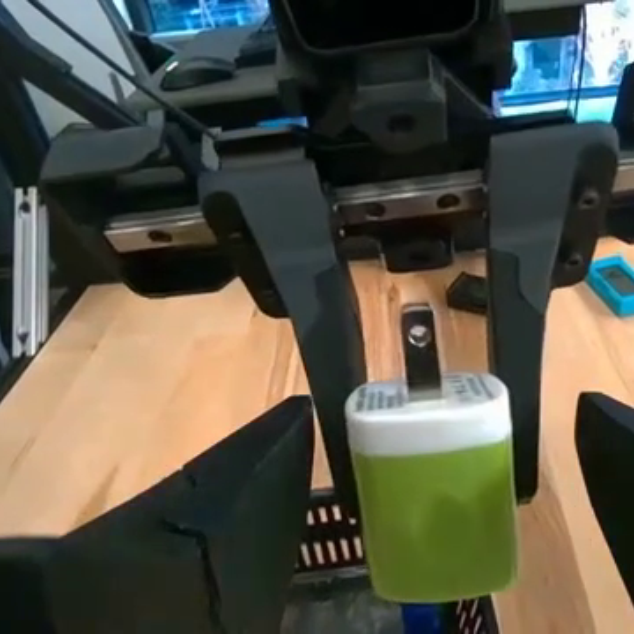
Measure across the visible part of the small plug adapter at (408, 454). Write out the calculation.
Physical size ≈ 2.6 cm
Opposite edges: (351, 457), (513, 449)
Size in pixels = √((513 - 351)² + (457 - 449)²) = 162 px
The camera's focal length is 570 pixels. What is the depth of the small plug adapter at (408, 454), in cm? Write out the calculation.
Depth = focal length · physical size / size in pixels = 570 · 2.6 / 162 = 9.1 cm
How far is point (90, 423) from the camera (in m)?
0.409
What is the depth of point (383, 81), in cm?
13.2
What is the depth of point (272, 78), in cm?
92.7
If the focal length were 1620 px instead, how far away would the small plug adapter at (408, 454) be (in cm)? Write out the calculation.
Depth = focal length · physical size / size in pixels = 1620 · 2.6 / 162 = 26.0 cm
